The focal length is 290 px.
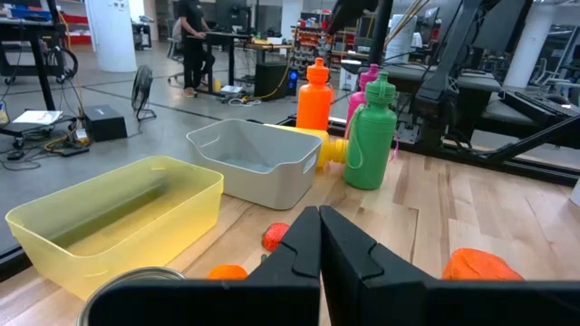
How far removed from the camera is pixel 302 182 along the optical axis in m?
0.448

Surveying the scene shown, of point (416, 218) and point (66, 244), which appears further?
point (416, 218)

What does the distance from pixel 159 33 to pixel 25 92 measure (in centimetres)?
252.7

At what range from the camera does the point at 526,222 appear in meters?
0.460

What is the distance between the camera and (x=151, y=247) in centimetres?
29.0

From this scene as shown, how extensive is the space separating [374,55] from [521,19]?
1.895 ft

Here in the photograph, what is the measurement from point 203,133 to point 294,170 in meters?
0.187

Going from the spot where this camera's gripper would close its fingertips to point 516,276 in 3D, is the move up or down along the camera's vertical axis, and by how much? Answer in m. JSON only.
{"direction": "down", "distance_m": 0.080}

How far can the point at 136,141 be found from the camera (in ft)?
9.612

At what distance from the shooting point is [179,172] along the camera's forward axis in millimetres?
405

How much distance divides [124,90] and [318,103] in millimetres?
4705

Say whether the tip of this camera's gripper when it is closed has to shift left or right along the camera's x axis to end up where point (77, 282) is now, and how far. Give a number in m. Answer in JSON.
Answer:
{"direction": "left", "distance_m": 0.197}

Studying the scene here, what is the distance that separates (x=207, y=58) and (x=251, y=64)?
1326 mm

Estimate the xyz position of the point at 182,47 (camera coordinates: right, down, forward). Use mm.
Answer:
(-1465, -1578, 3888)

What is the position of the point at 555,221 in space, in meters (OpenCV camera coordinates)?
(0.426, 0.090, 0.470)

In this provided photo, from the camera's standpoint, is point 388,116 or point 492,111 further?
point 492,111

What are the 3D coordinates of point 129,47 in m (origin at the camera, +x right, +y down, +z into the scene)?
(-2.718, -1.971, 4.838)

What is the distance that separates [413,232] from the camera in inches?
16.23

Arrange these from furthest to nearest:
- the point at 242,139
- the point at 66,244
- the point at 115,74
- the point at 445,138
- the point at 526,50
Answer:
the point at 115,74 → the point at 526,50 → the point at 445,138 → the point at 242,139 → the point at 66,244

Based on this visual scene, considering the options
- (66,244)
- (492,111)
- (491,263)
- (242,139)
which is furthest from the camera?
(492,111)

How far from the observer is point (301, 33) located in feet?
14.684

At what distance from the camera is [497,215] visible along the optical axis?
473 mm

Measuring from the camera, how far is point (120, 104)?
3776 mm

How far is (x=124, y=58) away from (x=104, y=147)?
286.3 centimetres

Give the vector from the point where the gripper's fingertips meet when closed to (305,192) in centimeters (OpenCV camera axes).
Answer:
(1.2, 2.5, 37.8)

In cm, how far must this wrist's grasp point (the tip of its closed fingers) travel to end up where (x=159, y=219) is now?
23.0

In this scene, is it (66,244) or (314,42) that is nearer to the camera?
(66,244)
